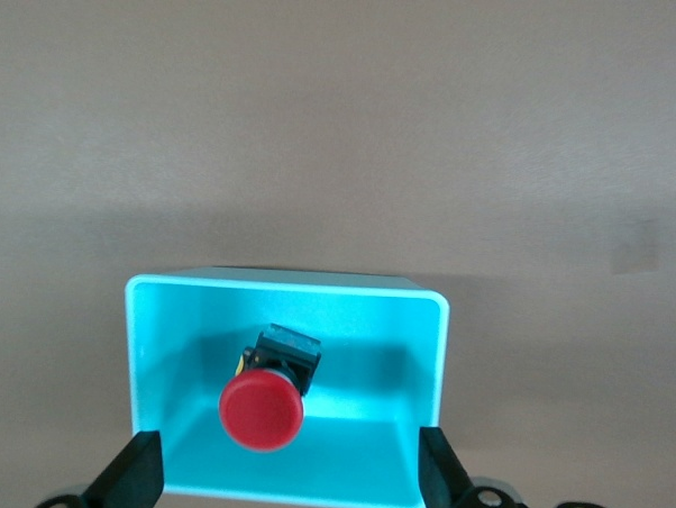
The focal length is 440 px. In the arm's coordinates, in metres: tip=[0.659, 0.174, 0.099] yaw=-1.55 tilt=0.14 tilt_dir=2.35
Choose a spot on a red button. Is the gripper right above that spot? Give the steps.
Red button: pixel (261, 410)
Where the gripper would land: (314, 367)
Error right in the picture ≈ -0.019 m
Error up in the picture ≈ -0.005 m
Picture right, in the arm's axes = (cos(yaw), sin(yaw)) = (cos(-1.55), sin(-1.55)) = (0.021, -1.000)
Picture up, in the arm's axes = (-sin(yaw), cos(yaw)) = (1.000, 0.021)
Move = error right · picture right + error up · picture up = -0.019 · (0.021, -1.000) + (-0.005) · (1.000, 0.021) = (-0.005, 0.019) m
Goal = tip + move = (0.659, 0.174) + (-0.005, 0.019) = (0.654, 0.193) m
Distance to move = √((-0.005)² + 0.019²) = 0.01965 m
Lined up (within 0.02 m)? 0.01965 < 0.02, so yes
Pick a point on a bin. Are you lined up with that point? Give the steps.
Bin: pixel (289, 287)
Where the gripper would land: (314, 367)
Error right in the picture ≈ -0.008 m
Error up in the picture ≈ 0.048 m
Picture right, in the arm's axes = (cos(yaw), sin(yaw)) = (cos(-1.55), sin(-1.55)) = (0.021, -1.000)
Picture up, in the arm's axes = (-sin(yaw), cos(yaw)) = (1.000, 0.021)
Move = error right · picture right + error up · picture up = -0.008 · (0.021, -1.000) + 0.048 · (1.000, 0.021) = (0.048, 0.009) m
Goal = tip + move = (0.659, 0.174) + (0.048, 0.009) = (0.707, 0.183) m
Distance to move = √(0.048² + 0.009²) = 0.049 m
Lined up (within 0.02 m)? 0.049 ≥ 0.02, so no
